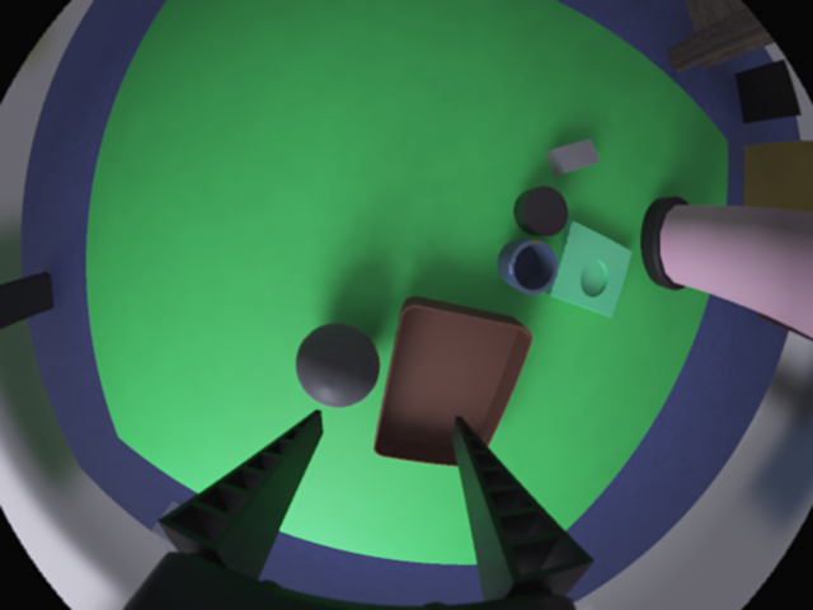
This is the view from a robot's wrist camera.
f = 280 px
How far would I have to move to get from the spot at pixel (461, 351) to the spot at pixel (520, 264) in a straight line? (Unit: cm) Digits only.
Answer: 7.9
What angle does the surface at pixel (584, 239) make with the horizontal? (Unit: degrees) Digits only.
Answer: 0
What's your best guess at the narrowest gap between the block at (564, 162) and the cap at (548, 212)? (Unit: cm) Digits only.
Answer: 1.8
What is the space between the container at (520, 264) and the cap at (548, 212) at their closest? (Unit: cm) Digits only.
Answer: 0.5
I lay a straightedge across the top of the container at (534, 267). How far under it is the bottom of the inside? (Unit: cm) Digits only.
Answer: 2.3
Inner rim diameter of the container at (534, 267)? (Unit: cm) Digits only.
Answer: 3.0
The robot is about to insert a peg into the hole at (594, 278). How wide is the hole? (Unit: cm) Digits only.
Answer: 3.0
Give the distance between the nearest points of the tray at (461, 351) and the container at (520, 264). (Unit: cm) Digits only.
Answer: 2.3
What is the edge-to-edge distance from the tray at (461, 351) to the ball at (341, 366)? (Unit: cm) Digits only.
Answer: 0.6
